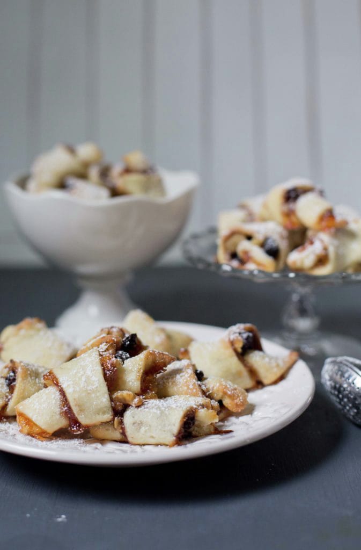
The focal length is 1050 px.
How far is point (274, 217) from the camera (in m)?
0.820
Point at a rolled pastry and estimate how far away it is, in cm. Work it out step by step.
Location: (238, 359)
Edge pixels: (184, 351), (291, 365)
Size in pixels = √((291 - 184)² + (365 - 351)²) = 108 px
Physical size ≈ 6.9 cm
Depth = focal length · physical size / size in pixels = 1050 · 6.9 / 108 = 67.1 cm
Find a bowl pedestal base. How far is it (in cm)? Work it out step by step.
Location: (95, 308)
Edge pixels: (63, 334), (129, 278)
Size in pixels = √((129 - 63)² + (334 - 278)²) = 87 px
Physical size ≈ 7.6 cm
Depth = focal length · physical size / size in pixels = 1050 · 7.6 / 87 = 91.7 cm
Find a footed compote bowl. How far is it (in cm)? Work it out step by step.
Location: (100, 241)
Edge pixels: (46, 259), (189, 209)
Size in pixels = √((189 - 46)² + (259 - 209)²) = 151 px
Physical size ≈ 12.7 cm
Depth = focal length · physical size / size in pixels = 1050 · 12.7 / 151 = 88.3 cm
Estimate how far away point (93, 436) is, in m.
0.607
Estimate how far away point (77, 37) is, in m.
1.208
